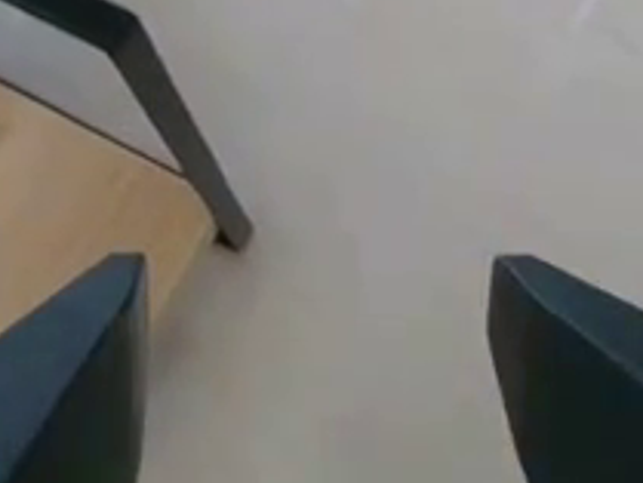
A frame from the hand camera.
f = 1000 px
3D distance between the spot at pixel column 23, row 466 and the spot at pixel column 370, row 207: 13 inches
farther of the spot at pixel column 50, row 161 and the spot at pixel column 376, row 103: The spot at pixel column 376, row 103
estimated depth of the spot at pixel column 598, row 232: 15 inches
